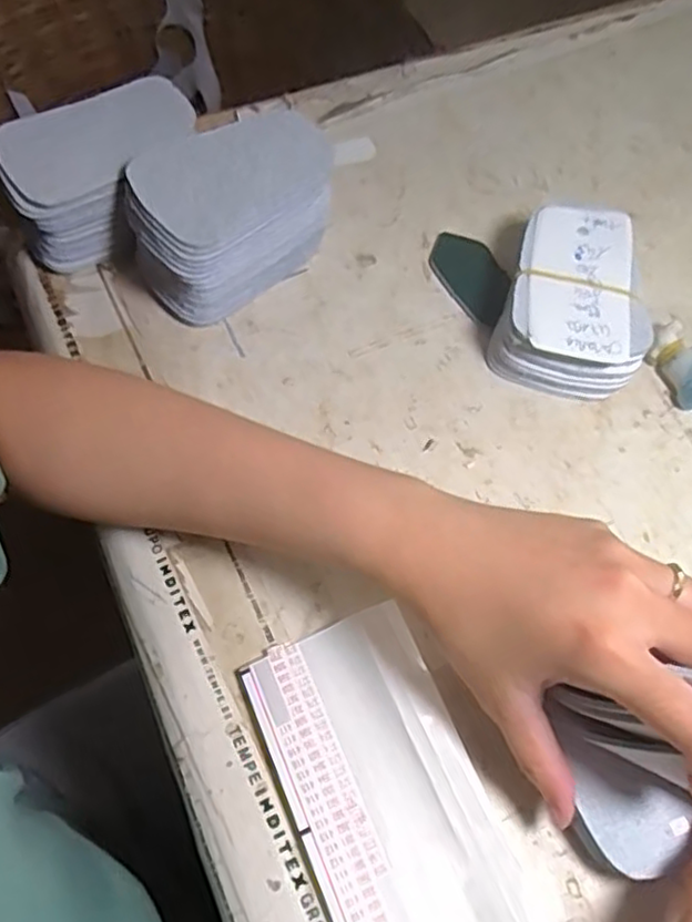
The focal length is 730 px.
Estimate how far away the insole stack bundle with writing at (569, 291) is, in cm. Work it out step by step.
Edge pixels: (569, 206), (569, 398)
Real size ≈ 10.5 cm
Apparent size = 398 - 206 = 192 px
Depth = focal length × real size / apparent size = 730 × 10.5 / 192 = 39.9 cm
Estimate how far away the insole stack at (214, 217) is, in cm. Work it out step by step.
Edge pixels: (221, 126), (221, 321)
Real size ≈ 10.8 cm
Apparent size = 321 - 126 = 195 px
Depth = focal length × real size / apparent size = 730 × 10.8 / 195 = 40.4 cm
